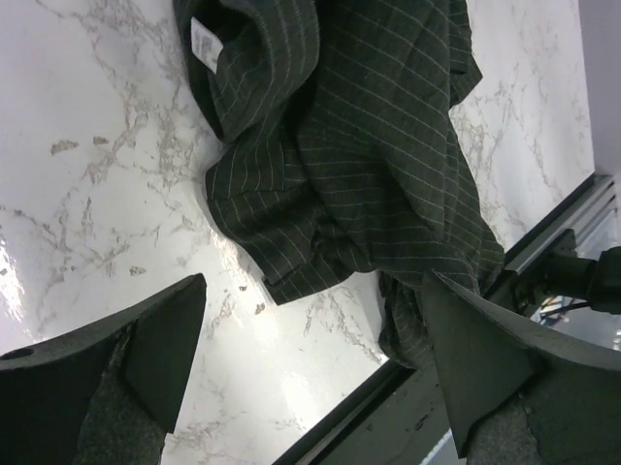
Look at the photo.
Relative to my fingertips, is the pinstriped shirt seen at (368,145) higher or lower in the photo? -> higher
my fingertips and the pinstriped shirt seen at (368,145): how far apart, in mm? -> 142
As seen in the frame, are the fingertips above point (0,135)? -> no
